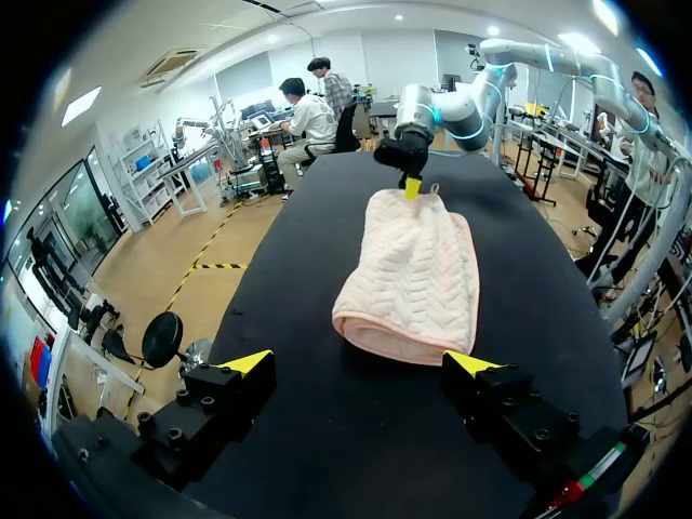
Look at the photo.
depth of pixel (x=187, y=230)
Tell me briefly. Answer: Somewhere near 2.24 metres.
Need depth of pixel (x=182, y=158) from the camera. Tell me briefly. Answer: I'd estimate 3.03 metres.
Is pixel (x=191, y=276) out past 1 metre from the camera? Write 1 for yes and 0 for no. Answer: 1
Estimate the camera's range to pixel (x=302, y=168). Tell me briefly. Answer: 2.12 metres.
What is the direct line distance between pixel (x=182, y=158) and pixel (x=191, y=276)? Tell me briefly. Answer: Approximately 3.19 metres.
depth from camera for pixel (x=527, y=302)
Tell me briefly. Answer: Around 0.29 metres.
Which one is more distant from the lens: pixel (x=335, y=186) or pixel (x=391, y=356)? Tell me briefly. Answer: Pixel (x=335, y=186).
